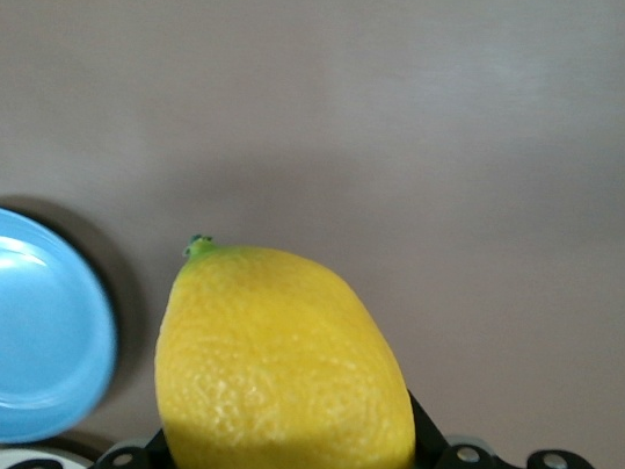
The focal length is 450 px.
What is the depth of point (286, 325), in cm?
10.6
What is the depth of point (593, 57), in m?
0.316
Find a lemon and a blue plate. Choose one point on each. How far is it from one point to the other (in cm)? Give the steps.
Lemon: at (283, 403), depth ≈ 9.9 cm
Blue plate: at (38, 337), depth ≈ 36.2 cm
Difference across the image ≈ 23.4 cm
Depth difference = 36.2 − 9.9 = 26.3 cm
Total distance = √(difference across the image² + depth difference²) = √(23.4² + 26.3²) = 35.2 cm
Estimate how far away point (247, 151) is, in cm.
33.6
